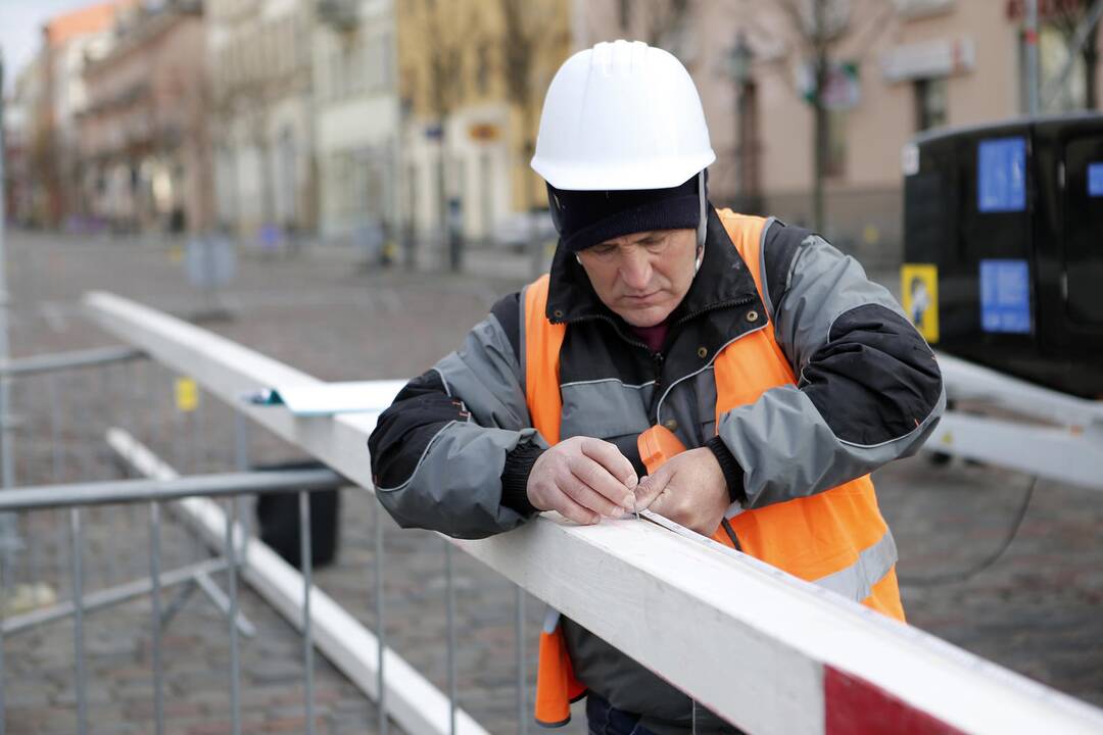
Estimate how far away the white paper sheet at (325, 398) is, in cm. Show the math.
Edge pixels: (242, 398), (404, 386)
Physical span: about 31.8 cm
Span in the image = sqrt((404 - 242)^2 + (398 - 386)^2) = 162 px
Focal length: about 1580 px
Depth = focal length * physical span / span in the image = 1580 * 31.8 / 162 = 310.1 cm
